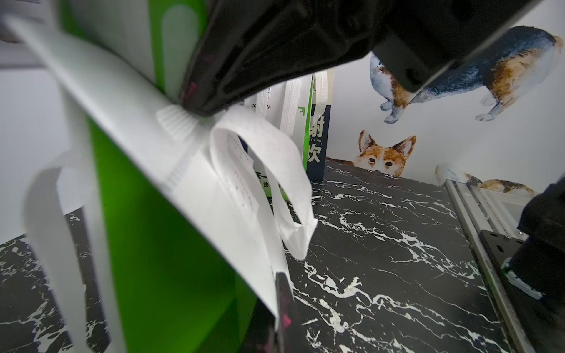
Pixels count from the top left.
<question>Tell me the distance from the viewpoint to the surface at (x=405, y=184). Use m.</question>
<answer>The camera is 0.529 m from the surface at (x=405, y=184).</answer>
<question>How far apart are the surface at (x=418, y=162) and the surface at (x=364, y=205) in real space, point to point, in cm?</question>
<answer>About 26.7 cm, straight-line.</answer>
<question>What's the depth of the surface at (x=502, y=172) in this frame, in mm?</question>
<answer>492 mm.</answer>
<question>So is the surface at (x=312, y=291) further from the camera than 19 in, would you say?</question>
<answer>no</answer>
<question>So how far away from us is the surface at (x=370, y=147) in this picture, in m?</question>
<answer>0.618 m, roughly.</answer>
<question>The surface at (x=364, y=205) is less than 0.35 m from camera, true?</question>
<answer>no</answer>
